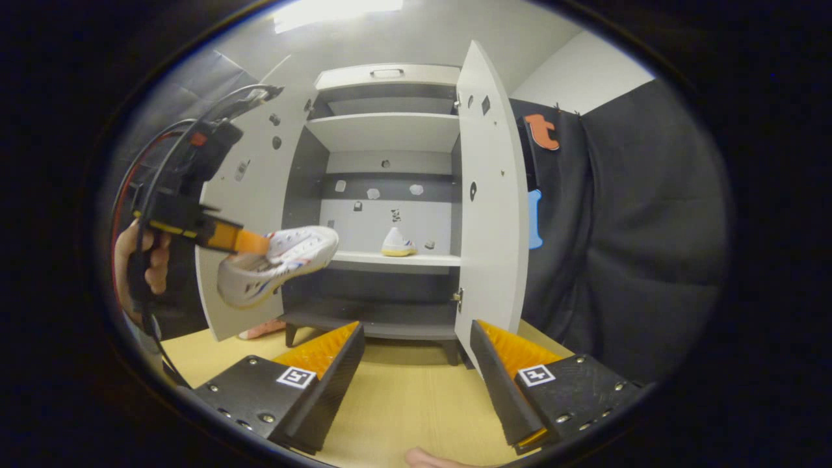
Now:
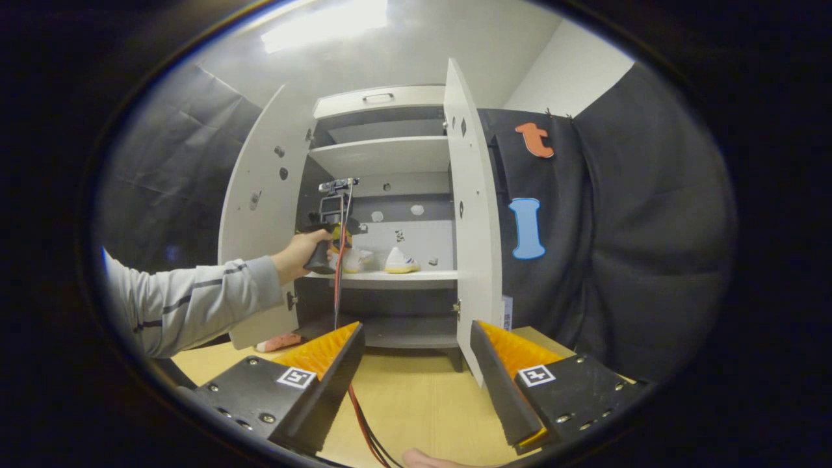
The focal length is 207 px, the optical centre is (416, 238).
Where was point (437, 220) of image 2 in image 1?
[437, 201]
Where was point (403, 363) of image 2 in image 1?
[395, 353]
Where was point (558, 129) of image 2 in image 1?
[565, 124]
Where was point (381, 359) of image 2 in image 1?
[373, 349]
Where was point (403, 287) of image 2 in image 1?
[399, 271]
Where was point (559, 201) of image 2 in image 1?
[560, 194]
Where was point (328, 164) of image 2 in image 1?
[325, 137]
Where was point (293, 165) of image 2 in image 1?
[288, 134]
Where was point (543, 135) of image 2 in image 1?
[550, 128]
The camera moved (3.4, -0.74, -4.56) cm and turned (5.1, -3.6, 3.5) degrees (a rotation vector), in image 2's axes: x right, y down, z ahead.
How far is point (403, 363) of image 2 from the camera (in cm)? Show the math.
In image 1: (395, 353)
Lens distortion: too large to triangulate
Depth: about 52.3 cm
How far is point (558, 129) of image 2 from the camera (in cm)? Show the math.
In image 1: (565, 124)
Lens distortion: too large to triangulate
Depth: about 89.8 cm
